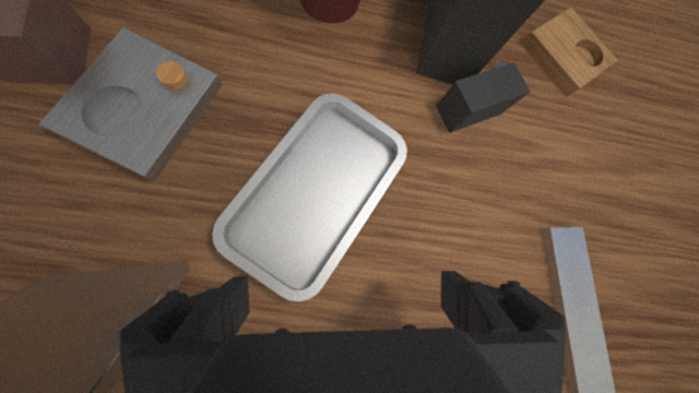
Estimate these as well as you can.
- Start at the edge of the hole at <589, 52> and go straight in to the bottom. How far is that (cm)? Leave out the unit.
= 0.8
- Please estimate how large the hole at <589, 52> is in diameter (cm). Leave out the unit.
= 2.6
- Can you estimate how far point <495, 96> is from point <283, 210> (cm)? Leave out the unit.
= 16.1
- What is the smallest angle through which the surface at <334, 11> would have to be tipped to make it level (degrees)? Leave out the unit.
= 82
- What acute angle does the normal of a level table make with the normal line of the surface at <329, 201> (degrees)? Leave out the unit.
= 0
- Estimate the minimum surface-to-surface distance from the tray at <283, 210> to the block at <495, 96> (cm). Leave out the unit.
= 4.5
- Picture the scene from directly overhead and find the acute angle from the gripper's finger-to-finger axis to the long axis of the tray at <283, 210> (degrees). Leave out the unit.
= 55
